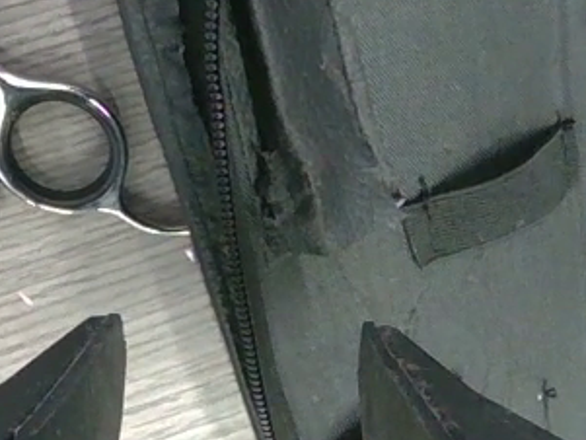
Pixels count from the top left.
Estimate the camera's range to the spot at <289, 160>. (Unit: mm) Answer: It's 145 mm away.
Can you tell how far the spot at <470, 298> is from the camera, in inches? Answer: Approximately 7.0 in.
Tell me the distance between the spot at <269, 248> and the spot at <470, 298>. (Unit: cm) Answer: They're about 5.0 cm apart.
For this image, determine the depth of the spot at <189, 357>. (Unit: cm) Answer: The spot at <189, 357> sits about 18.6 cm away.
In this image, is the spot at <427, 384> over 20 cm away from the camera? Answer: nope
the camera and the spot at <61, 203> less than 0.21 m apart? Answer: yep
